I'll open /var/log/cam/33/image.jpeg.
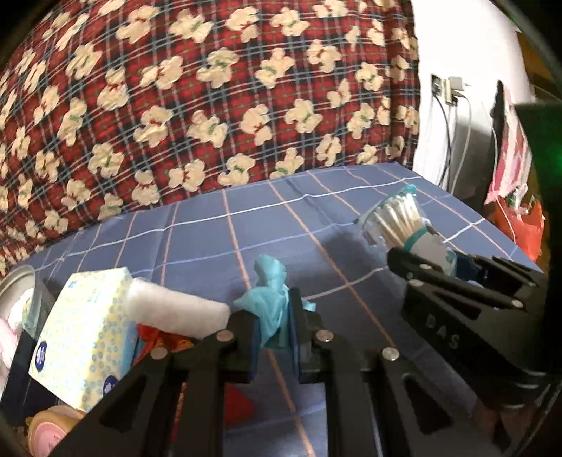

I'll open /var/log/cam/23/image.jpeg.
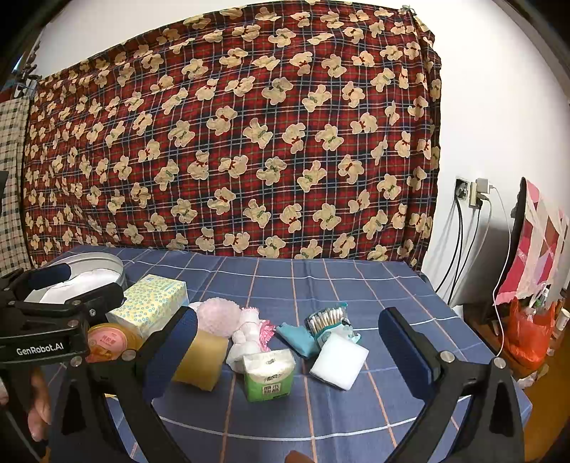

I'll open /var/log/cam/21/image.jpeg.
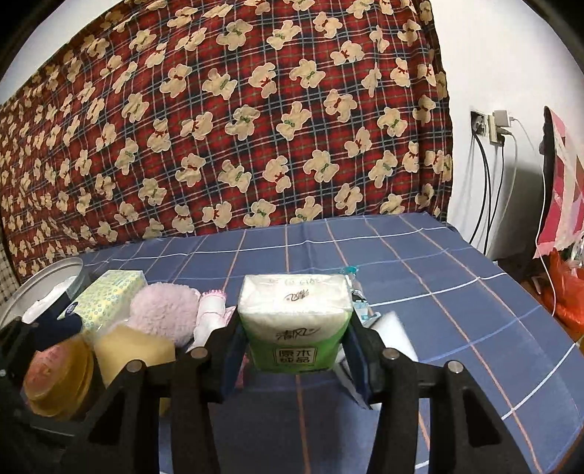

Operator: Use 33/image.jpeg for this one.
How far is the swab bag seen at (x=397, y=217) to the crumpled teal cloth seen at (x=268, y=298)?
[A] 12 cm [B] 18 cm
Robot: A
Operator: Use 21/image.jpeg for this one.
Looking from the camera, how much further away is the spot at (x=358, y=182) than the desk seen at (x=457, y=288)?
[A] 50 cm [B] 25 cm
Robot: B
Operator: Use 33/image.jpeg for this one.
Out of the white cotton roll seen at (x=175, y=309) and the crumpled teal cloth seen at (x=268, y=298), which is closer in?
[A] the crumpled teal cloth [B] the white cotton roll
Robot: A
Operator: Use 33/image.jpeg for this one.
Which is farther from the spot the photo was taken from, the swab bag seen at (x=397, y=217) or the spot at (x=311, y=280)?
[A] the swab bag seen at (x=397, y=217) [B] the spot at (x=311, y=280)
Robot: B
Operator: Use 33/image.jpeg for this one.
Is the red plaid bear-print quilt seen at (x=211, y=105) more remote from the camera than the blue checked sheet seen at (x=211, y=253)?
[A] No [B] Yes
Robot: B
